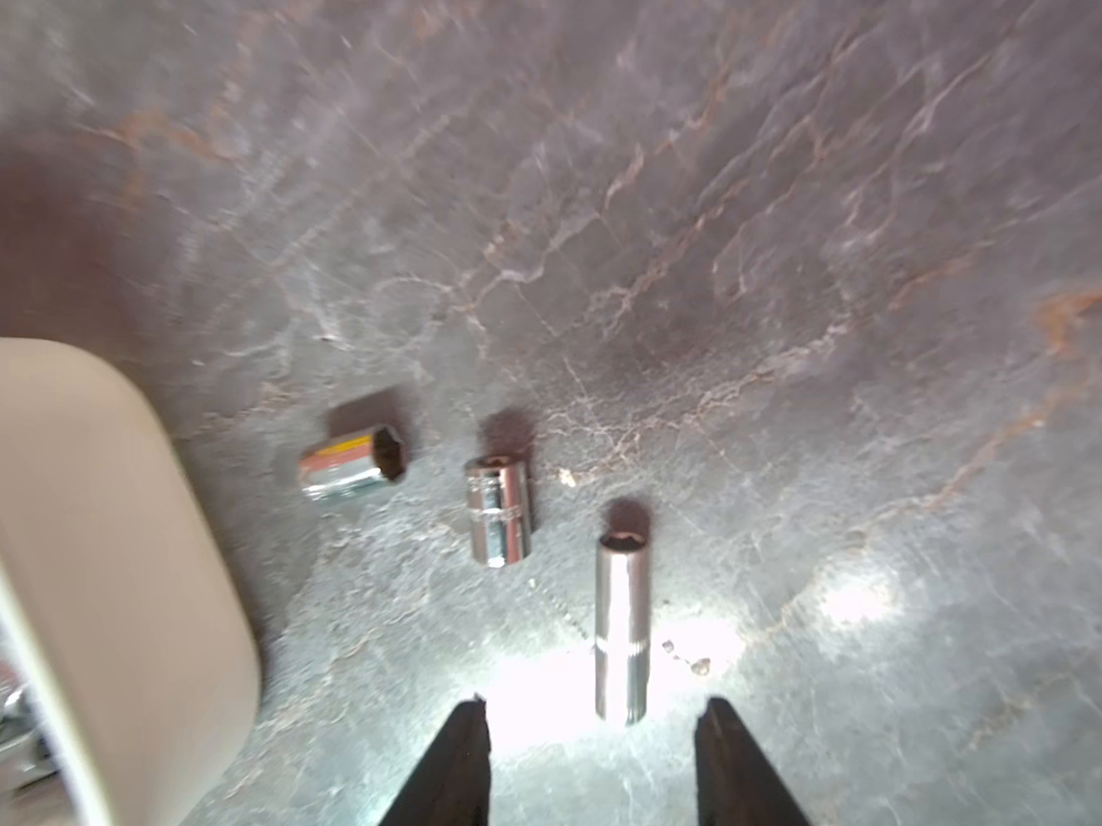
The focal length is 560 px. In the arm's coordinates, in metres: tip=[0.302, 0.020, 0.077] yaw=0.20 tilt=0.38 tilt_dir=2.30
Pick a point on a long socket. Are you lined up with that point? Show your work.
Long socket: pixel (622, 627)
Going straight down, the gripper lands at: (628, 592)
Error right in the image: about -0.002 m
Error up in the image: about -0.010 m
Image right, in the arm's axes = (cos(yaw), sin(yaw)) = (cos(0.20), sin(0.20)) = (0.980, 0.199)
Image up, in the arm's axes = (-sin(yaw), cos(yaw)) = (-0.199, 0.980)
Move = error right * image right + error up * image up = -0.002 * (0.980, 0.199) + (-0.010) * (-0.199, 0.980) = (0.000, -0.010) m
Target = tip + move = (0.302, 0.020) + (0.000, -0.010) = (0.302, 0.010) m
Length of the move = sqrt(0.000^2 + (-0.010)^2) = 0.010 m
Lined up (within 0.02 m)? 0.010 < 0.02, so yes
